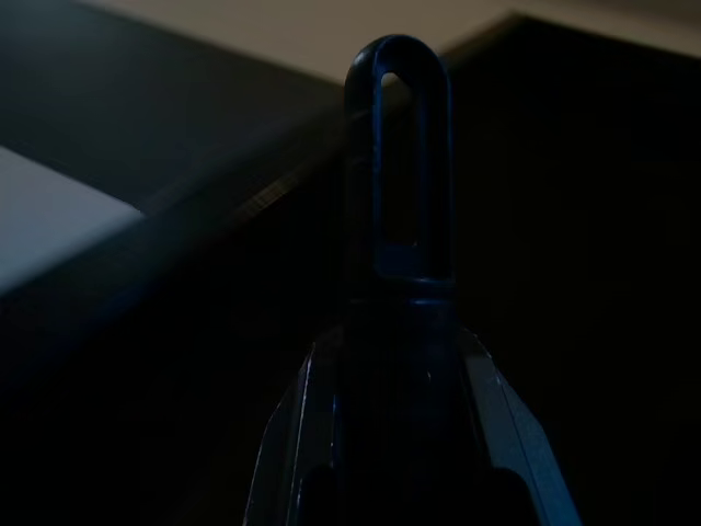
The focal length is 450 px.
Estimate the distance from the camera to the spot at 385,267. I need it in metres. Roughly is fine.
0.08 m

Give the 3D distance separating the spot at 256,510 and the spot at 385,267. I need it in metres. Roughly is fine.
0.04 m

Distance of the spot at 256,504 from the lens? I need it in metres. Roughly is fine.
0.06 m

